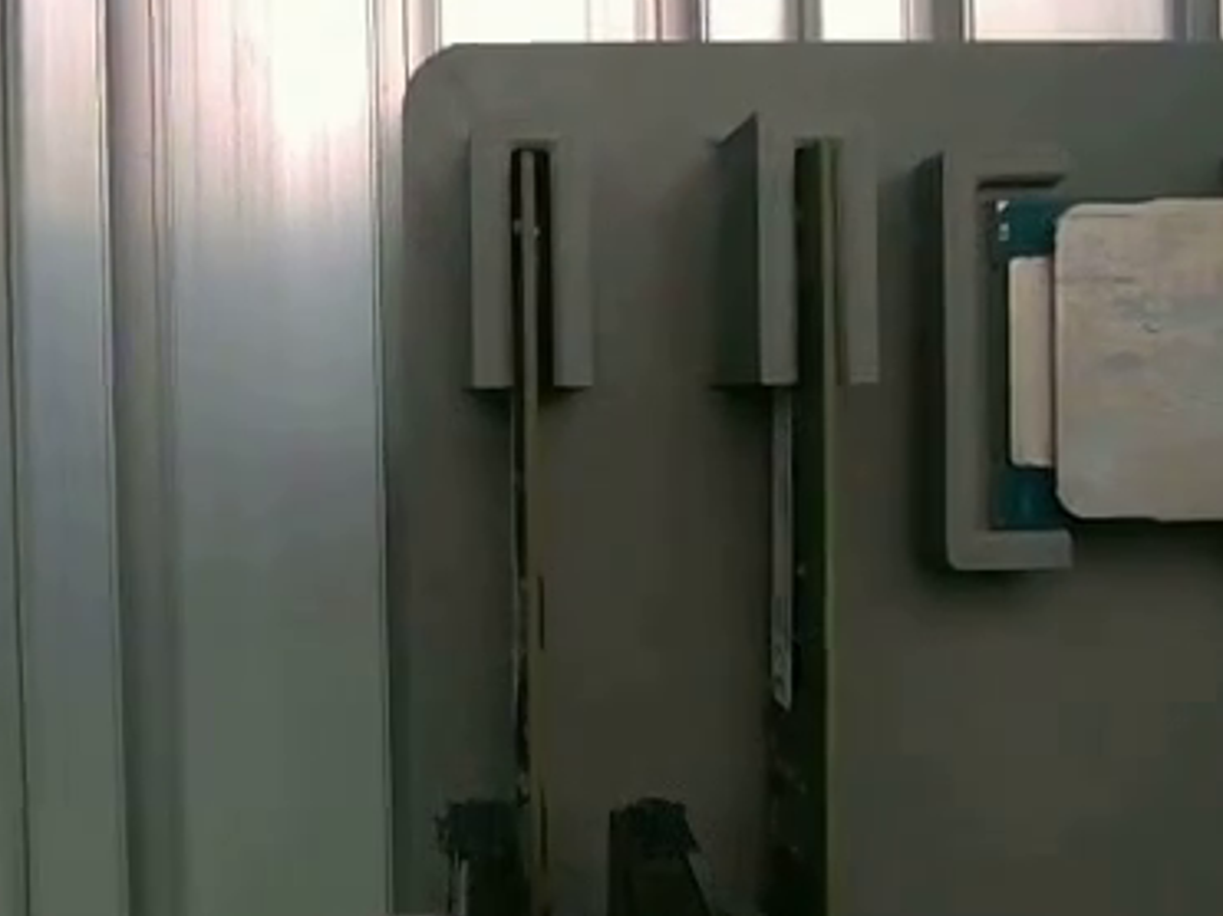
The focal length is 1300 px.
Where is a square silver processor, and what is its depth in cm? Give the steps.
Location: (1198, 311)
Edge pixels: (1204, 199), (1204, 518)
Apparent size = 518 - 199 = 319 px
Physical size ~ 4.3 cm
Depth = focal length * physical size / apparent size = 1300 * 4.3 / 319 = 17.5 cm
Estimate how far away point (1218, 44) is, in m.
0.189
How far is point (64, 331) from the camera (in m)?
0.192
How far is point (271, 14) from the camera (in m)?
0.192
